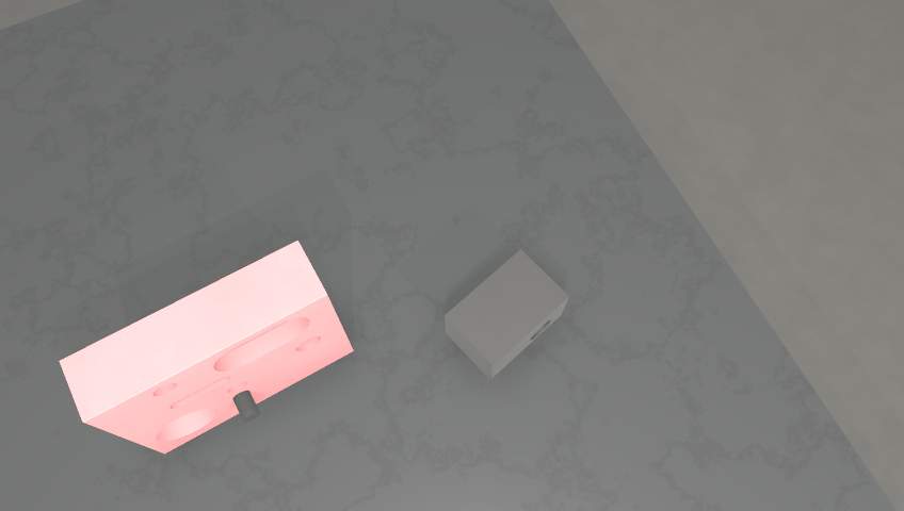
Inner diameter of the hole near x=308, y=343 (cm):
2.3
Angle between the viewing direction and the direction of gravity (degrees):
23
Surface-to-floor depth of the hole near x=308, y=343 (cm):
0.4
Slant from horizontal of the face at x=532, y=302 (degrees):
0
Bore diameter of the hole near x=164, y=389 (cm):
1.8
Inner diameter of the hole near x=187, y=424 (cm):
5.4
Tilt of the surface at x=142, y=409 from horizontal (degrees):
90
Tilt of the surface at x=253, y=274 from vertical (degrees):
90
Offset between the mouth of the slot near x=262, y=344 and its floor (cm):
1.6
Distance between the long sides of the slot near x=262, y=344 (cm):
4.5
